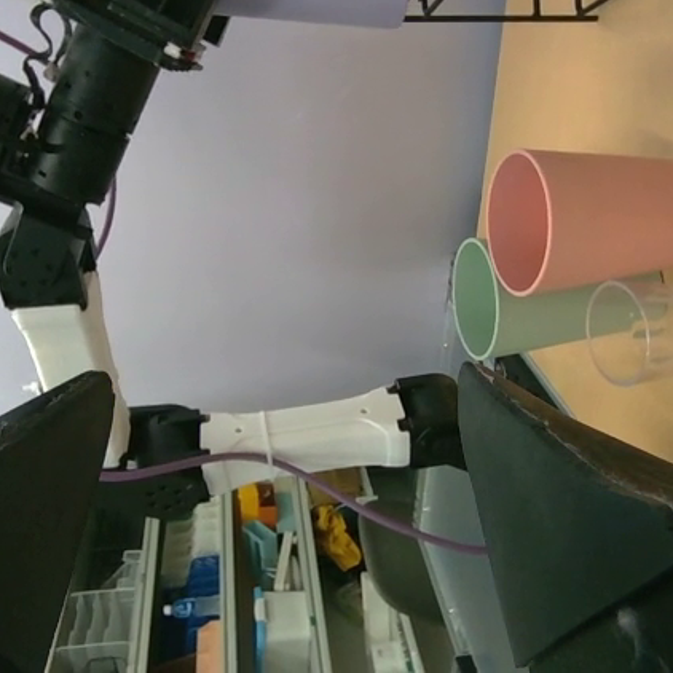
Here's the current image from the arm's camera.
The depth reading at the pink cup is 330 mm.
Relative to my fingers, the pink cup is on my right.
